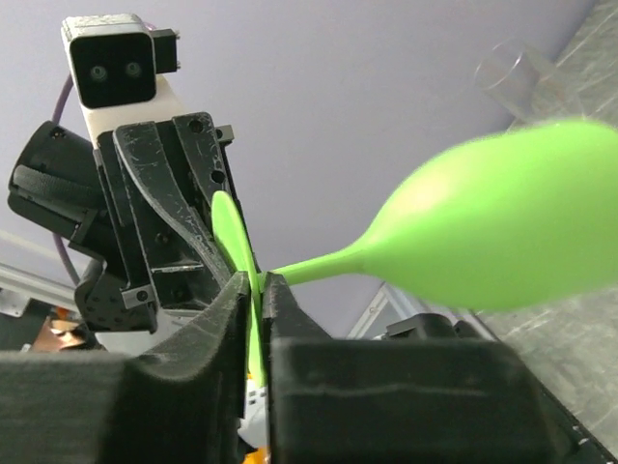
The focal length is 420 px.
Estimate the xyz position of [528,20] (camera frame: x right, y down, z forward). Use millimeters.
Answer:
(317, -306, 626)

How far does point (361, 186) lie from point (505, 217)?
0.545 meters

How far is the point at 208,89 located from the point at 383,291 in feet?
1.489

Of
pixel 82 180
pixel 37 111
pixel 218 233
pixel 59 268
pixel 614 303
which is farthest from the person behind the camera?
pixel 59 268

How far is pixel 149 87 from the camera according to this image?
22.8 centimetres

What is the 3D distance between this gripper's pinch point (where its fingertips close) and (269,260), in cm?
57.2

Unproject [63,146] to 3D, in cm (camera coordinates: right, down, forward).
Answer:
(-16.7, -5.8, 27.0)

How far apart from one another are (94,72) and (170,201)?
83mm

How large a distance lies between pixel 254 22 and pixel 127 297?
46.7 centimetres

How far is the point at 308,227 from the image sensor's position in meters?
0.704

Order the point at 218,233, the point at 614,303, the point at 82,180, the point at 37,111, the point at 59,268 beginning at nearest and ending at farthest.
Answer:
1. the point at 218,233
2. the point at 82,180
3. the point at 614,303
4. the point at 37,111
5. the point at 59,268

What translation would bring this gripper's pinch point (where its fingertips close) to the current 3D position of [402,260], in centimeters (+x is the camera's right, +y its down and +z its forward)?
(5.1, -0.7, 1.1)

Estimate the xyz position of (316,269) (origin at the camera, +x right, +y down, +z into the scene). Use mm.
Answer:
(2, 14, 162)

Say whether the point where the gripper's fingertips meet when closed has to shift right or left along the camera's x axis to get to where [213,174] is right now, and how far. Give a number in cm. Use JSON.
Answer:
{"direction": "left", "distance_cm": 3.2}

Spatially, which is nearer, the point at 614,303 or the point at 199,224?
the point at 199,224

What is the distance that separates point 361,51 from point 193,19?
0.237 metres

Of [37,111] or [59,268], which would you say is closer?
[37,111]

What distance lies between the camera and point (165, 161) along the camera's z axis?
205 millimetres

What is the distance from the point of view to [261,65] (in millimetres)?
585

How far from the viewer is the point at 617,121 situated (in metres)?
0.516

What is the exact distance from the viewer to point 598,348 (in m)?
0.432

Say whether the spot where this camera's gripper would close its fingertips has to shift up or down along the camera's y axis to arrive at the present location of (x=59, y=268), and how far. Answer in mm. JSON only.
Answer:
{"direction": "down", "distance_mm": 42}

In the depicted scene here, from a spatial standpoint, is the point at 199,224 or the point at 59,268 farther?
the point at 59,268

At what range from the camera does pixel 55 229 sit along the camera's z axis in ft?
0.958

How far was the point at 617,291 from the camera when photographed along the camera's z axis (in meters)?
0.440

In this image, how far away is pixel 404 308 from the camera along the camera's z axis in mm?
697

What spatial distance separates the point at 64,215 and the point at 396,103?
0.506 metres
